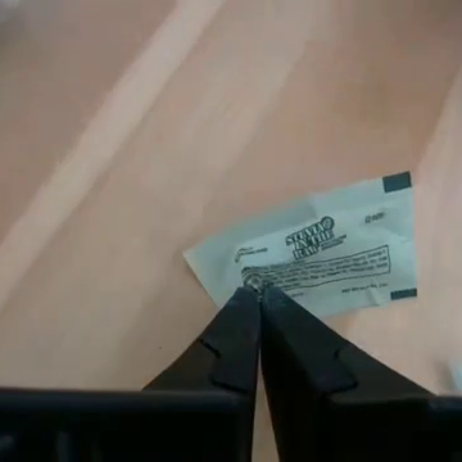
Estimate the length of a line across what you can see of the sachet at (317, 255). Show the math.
True span ≈ 6.2 cm
Edges: (200, 283), (414, 233)
Span in pixels = √((414 − 200)² + (283 − 233)²) = 220 px
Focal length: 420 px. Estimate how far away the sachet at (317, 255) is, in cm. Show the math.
Depth = focal length × true span / span in pixels = 420 × 6.2 / 220 = 11.8 cm
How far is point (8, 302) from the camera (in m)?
0.110
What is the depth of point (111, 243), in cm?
11.5
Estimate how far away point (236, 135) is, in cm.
12.6
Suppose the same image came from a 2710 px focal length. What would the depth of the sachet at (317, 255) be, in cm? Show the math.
Depth = focal length × true span / span in pixels = 2710 × 6.2 / 220 = 76.4 cm
